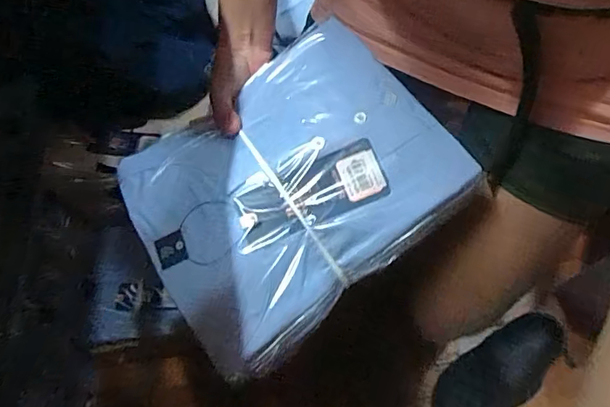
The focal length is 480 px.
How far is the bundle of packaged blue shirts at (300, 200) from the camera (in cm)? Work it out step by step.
Endpoints: (166, 292), (426, 110)
True size ~ 26.9 cm
Size in pixels = sqrt((426 - 166)**2 + (292 - 110)**2) = 317 px
Depth = focal length * true size / size in pixels = 480 * 26.9 / 317 = 40.7 cm
